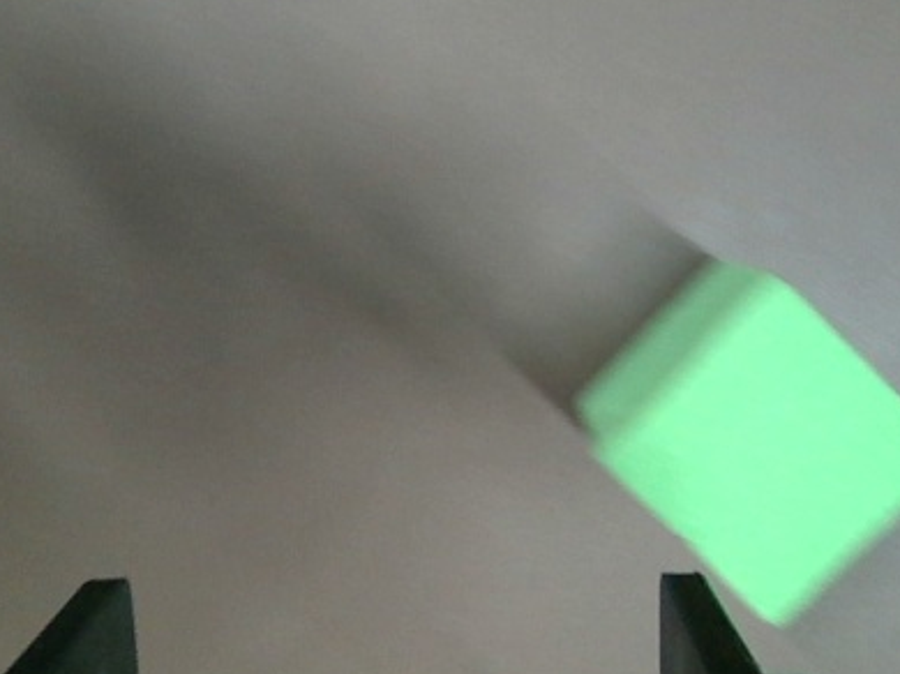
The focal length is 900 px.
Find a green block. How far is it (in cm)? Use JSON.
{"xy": [741, 421], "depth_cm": 21.3}
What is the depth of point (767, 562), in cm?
21.3
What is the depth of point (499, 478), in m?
0.277
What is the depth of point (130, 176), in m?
0.284
